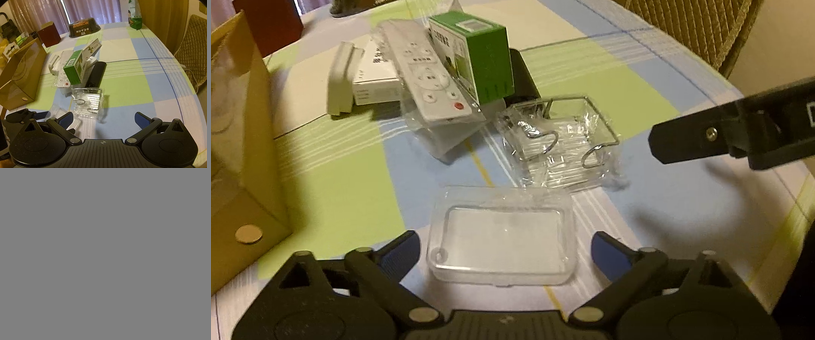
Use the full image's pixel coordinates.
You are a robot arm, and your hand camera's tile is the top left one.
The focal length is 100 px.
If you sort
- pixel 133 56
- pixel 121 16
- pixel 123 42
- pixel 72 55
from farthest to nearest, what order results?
pixel 121 16 > pixel 123 42 > pixel 133 56 > pixel 72 55

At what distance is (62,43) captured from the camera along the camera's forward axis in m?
0.521

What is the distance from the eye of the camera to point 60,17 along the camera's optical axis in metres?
1.119

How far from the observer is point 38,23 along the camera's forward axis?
108.9 centimetres

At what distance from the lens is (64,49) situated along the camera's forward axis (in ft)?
1.543

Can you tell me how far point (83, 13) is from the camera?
1.137 meters

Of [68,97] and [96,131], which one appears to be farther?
[68,97]

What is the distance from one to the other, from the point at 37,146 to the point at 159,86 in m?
0.291

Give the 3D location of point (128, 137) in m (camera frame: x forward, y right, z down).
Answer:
(0.190, 0.056, 0.105)

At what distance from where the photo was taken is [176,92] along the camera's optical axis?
22.1 centimetres

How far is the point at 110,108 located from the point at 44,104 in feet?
0.727

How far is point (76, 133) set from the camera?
0.213 metres

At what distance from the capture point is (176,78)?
0.246 metres

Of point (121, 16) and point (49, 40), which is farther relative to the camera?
point (121, 16)

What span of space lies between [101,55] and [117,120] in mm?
263

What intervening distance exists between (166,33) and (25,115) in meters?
1.016

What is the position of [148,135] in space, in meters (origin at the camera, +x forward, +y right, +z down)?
(0.062, 0.034, 0.035)

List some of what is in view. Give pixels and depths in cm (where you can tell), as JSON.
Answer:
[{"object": "black remote", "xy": [96, 75], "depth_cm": 29.7}, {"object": "big open cardboard box", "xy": [19, 75]}, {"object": "dark red box", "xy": [49, 34], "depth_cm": 47.3}, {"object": "green snack bag", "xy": [135, 15], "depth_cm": 38.9}]
